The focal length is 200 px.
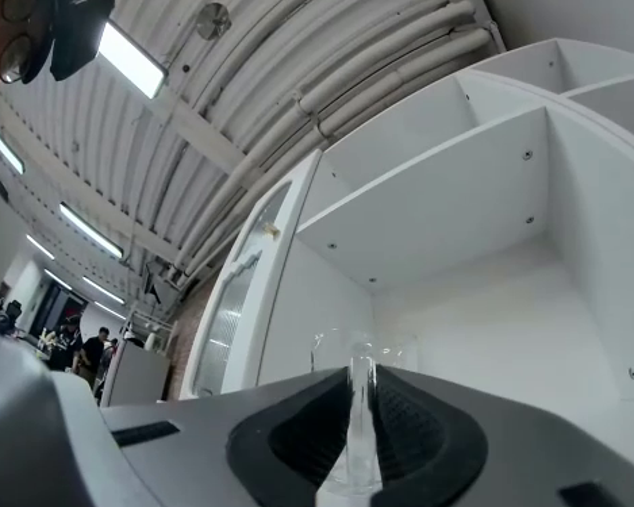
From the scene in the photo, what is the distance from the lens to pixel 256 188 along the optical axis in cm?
145.3

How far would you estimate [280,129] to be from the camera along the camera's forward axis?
109.8cm

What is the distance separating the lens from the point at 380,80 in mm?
809

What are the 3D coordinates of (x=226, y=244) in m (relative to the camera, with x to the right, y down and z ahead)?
(-0.879, -0.095, 1.971)

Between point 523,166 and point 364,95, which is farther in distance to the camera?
point 364,95

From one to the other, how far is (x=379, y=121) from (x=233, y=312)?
1.736 ft

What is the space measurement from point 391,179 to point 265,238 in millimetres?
244

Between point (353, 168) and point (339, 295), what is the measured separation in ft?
1.222

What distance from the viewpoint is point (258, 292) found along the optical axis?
27.0 cm

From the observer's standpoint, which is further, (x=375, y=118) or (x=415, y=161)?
(x=375, y=118)

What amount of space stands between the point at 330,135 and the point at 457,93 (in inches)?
32.99

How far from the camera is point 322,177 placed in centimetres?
48.8

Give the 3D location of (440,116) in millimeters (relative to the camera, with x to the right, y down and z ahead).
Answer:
(280, -342, 388)

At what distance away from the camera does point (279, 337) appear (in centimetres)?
24.1

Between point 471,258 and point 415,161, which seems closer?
point 415,161

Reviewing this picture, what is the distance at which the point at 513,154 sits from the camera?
0.541ft

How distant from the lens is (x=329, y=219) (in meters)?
0.308
